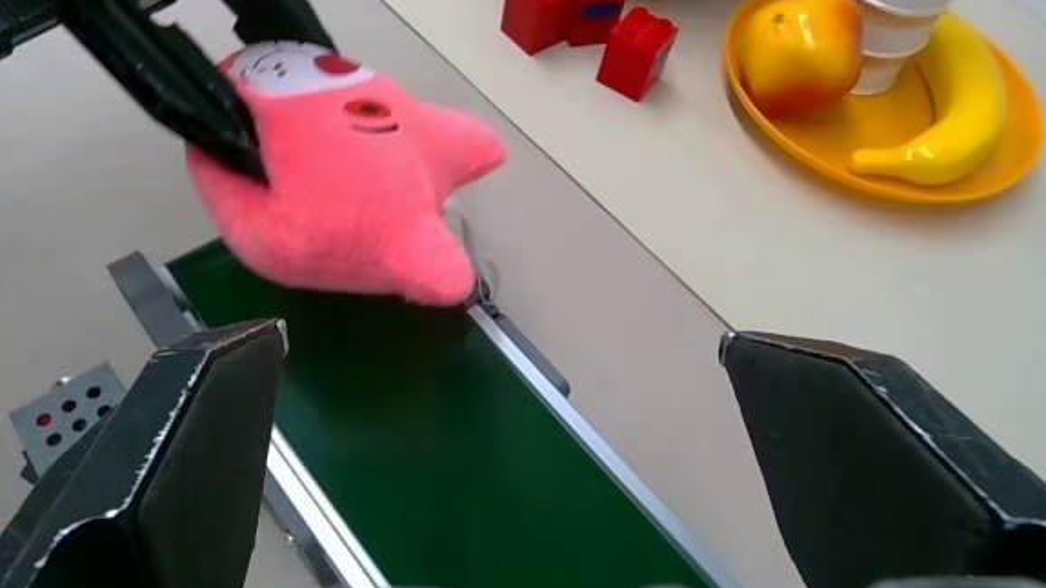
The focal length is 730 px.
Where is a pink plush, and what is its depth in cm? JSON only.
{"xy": [364, 161], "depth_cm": 19.1}
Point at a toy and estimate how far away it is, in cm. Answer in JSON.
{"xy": [643, 37], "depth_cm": 41.2}
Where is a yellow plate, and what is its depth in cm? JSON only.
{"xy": [821, 141], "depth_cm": 42.2}
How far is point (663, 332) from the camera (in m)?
0.352
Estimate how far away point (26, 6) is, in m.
0.188
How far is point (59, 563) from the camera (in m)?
0.055
